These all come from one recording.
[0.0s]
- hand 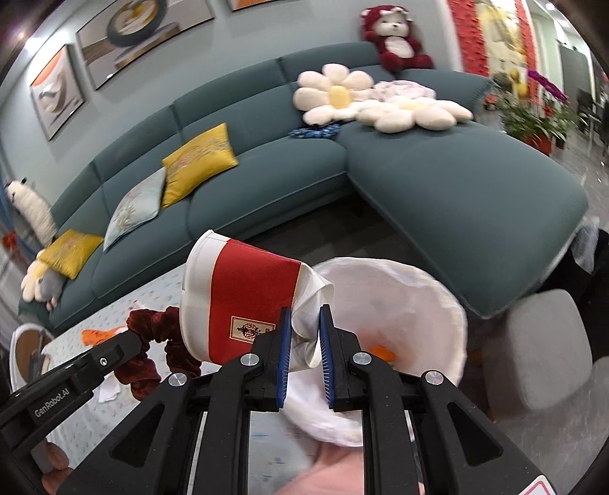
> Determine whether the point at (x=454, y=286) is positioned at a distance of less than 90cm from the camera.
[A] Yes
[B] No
[A]
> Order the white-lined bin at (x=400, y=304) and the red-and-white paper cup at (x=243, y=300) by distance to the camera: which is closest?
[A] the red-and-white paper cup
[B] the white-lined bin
[A]
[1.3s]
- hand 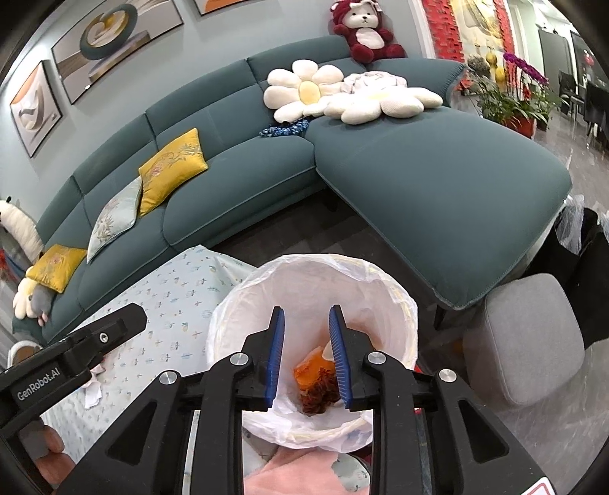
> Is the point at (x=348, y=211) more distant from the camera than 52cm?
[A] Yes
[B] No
[A]
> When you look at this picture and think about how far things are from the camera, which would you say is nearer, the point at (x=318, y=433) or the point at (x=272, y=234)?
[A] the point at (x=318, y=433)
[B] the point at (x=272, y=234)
[A]
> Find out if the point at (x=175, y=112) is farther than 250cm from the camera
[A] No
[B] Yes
[A]
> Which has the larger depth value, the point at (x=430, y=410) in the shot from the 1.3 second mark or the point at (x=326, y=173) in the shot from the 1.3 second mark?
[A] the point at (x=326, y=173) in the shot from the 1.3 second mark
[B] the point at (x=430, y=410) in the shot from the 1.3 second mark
[A]
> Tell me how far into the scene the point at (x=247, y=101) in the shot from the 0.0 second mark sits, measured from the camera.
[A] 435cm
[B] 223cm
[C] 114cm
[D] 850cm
[C]
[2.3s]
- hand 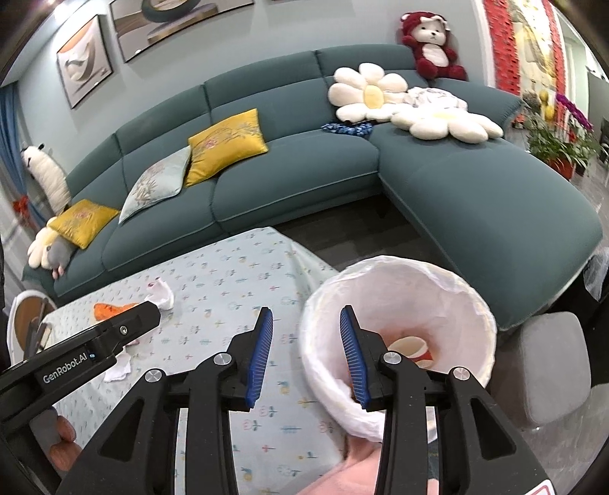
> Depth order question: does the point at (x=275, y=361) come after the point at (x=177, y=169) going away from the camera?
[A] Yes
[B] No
[B]
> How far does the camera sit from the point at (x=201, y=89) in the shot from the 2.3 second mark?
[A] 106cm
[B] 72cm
[A]
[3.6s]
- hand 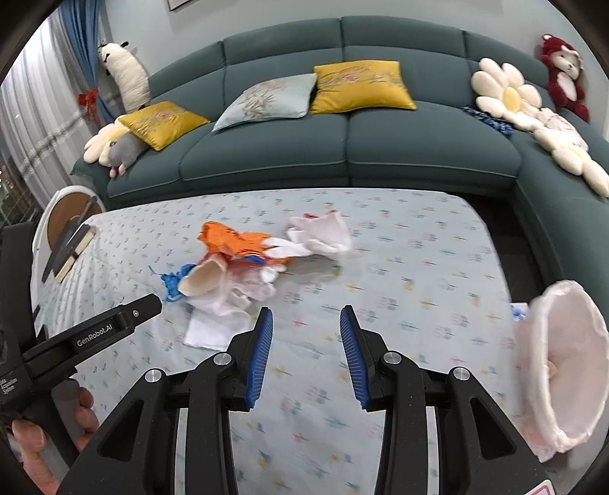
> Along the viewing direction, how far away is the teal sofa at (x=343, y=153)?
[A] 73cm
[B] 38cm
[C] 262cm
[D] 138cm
[A]
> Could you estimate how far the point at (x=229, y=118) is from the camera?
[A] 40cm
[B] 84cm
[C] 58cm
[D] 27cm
[B]
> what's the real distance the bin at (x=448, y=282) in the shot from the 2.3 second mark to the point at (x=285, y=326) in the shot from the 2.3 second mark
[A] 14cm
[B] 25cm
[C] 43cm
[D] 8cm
[B]
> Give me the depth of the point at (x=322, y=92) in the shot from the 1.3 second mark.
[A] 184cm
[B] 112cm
[B]
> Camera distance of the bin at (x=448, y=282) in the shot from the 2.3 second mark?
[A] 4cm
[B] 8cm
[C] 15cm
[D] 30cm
[D]
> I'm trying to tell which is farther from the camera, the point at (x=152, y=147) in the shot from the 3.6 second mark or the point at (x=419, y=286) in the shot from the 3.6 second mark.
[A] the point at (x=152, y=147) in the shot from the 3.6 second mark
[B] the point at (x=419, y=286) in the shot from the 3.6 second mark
[A]
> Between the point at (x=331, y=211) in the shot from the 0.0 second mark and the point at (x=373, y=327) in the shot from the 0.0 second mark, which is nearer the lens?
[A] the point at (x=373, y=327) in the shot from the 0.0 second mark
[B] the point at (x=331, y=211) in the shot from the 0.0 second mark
[A]
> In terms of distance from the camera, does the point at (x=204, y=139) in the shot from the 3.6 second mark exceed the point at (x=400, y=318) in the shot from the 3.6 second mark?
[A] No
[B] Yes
[B]
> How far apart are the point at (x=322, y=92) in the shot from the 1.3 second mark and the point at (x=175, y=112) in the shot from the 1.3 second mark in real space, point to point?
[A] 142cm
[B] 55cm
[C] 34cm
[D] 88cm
[D]
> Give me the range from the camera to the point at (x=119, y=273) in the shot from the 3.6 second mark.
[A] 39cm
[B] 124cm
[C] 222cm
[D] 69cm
[A]
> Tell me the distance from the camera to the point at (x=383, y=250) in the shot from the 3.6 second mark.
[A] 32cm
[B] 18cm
[A]
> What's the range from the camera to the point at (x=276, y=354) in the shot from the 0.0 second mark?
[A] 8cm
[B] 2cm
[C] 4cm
[A]
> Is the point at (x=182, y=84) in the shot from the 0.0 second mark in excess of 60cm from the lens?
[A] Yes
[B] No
[A]
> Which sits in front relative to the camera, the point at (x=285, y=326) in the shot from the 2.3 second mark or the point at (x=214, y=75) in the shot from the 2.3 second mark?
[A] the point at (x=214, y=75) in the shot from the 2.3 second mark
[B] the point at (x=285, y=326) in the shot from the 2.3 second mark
[B]
